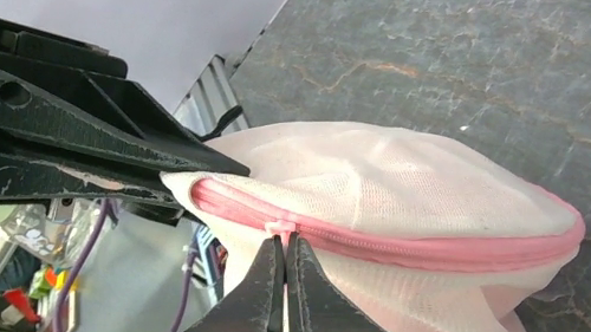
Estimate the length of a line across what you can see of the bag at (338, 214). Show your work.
Actual span ~ 13.2 cm
Opposite edges: (186, 173), (555, 274)
Apparent span = sqrt((555 - 186)**2 + (274 - 173)**2) = 383 px
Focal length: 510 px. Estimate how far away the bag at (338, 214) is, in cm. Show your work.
Distance from the camera = focal length * actual span / apparent span = 510 * 13.2 / 383 = 17.6 cm
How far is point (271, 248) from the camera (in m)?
0.132
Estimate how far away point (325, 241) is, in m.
0.160
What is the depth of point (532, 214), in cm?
17.1
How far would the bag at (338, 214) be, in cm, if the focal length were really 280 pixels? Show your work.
Distance from the camera = focal length * actual span / apparent span = 280 * 13.2 / 383 = 9.7 cm
